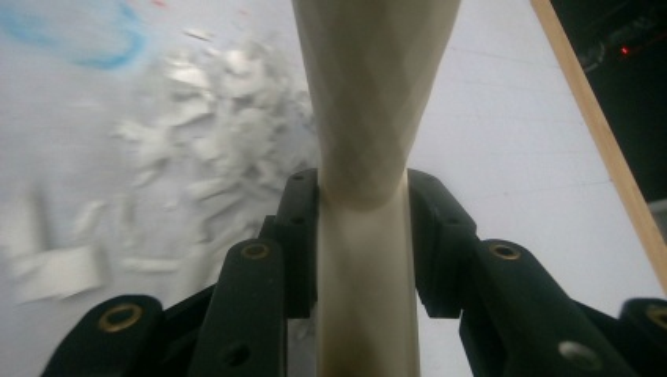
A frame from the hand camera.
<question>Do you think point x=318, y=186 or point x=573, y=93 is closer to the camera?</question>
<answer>point x=318, y=186</answer>
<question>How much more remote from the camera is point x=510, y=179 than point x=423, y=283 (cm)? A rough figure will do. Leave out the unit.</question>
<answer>15</answer>
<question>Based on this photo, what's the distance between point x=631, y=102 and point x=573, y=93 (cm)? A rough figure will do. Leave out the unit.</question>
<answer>139</answer>
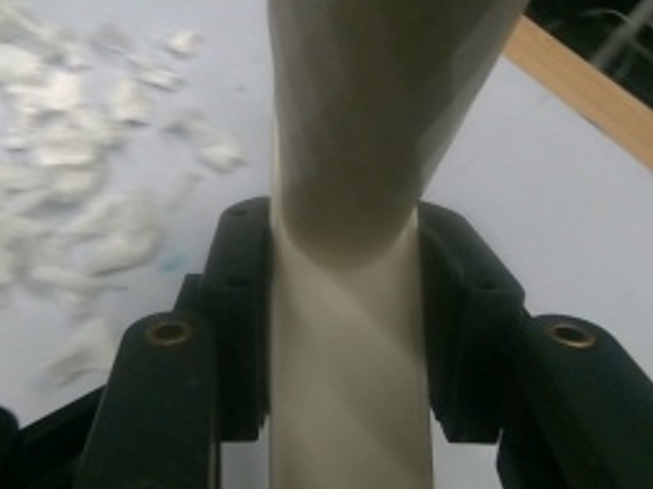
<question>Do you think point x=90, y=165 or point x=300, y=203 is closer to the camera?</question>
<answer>point x=300, y=203</answer>
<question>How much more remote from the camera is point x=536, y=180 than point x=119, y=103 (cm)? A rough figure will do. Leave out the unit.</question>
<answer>6</answer>
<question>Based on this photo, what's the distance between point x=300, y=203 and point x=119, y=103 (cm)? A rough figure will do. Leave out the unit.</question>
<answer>20</answer>
